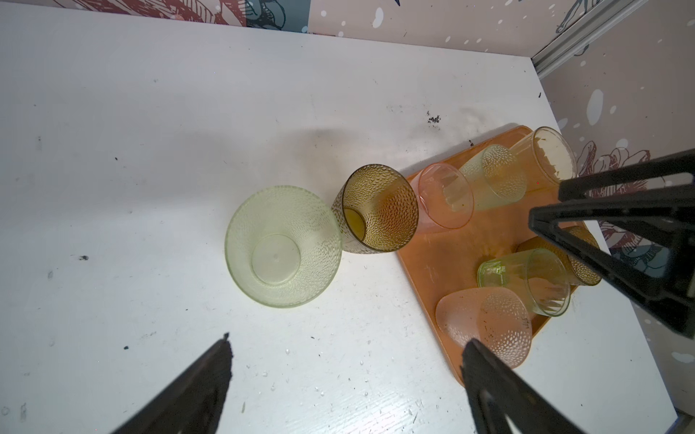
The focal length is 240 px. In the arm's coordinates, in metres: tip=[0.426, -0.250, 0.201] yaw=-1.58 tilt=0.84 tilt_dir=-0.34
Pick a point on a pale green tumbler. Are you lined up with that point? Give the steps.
Pale green tumbler: pixel (283, 241)
Where the gripper would land if lowered vertically: (284, 316)
Gap right in the picture ≈ -0.007 m
Gap up in the picture ≈ 0.074 m
Picture right, in the arm's axes = (cos(yaw), sin(yaw)) = (cos(-1.58), sin(-1.58)) = (-0.009, -1.000)
Picture up, in the arm's axes = (-sin(yaw), cos(yaw)) = (1.000, -0.009)
Move = gap right × picture right + gap up × picture up = -0.007 × (-0.009, -1.000) + 0.074 × (1.000, -0.009) = (0.074, 0.006) m
Goal = tip + move = (0.426, -0.250) + (0.074, 0.006) = (0.500, -0.244) m
Length of the move = √(0.074² + 0.006²) = 0.074 m
Lined up (within 0.02 m)? 0.074 ≥ 0.02, so no
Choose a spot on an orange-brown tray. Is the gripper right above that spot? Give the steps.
Orange-brown tray: pixel (442, 258)
Where the gripper would land if lowered vertically: (284, 316)
Gap right in the picture ≈ 0.210 m
Gap up in the picture ≈ 0.065 m
Picture right, in the arm's axes = (cos(yaw), sin(yaw)) = (cos(-1.58), sin(-1.58)) = (-0.009, -1.000)
Picture up, in the arm's axes = (-sin(yaw), cos(yaw)) = (1.000, -0.009)
Move = gap right × picture right + gap up × picture up = 0.210 × (-0.009, -1.000) + 0.065 × (1.000, -0.009) = (0.063, -0.211) m
Goal = tip + move = (0.426, -0.250) + (0.063, -0.211) = (0.489, -0.461) m
Length of the move = √(0.063² + (-0.211)²) = 0.220 m
Lined up (within 0.02 m)? 0.220 ≥ 0.02, so no
